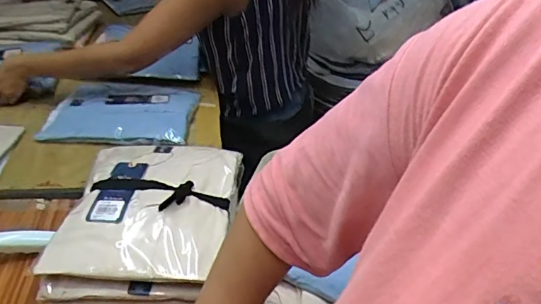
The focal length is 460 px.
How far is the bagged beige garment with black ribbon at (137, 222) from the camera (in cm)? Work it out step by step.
Edges: (34, 273), (240, 154)
Real span ≈ 30.9 cm
Span in pixels = √((240 − 34)² + (273 − 154)²) = 238 px
Distance = focal length × real span / span in pixels = 460 × 30.9 / 238 = 59.7 cm
